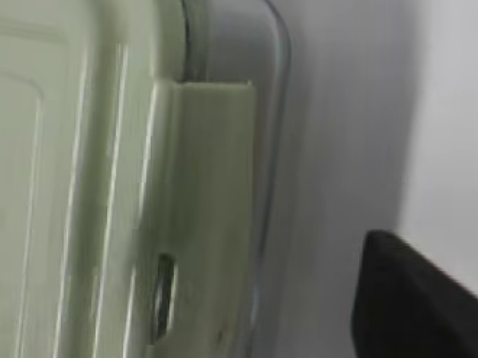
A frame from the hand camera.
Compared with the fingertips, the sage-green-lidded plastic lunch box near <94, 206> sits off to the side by 11 mm left.
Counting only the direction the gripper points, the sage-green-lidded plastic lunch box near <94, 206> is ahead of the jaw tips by 23 mm.
